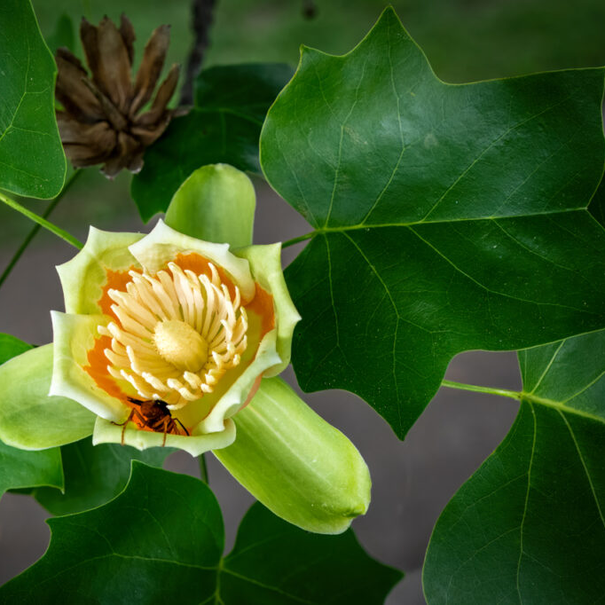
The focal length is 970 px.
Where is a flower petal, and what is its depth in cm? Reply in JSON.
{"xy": [295, 462], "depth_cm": 22.2}
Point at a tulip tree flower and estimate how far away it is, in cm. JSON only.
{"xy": [184, 357], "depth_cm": 23.0}
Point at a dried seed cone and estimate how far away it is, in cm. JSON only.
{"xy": [113, 97], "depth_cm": 28.5}
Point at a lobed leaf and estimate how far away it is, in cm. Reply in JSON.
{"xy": [189, 553], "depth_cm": 25.4}
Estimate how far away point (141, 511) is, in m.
0.25
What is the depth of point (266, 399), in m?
0.23
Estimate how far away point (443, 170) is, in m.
0.23
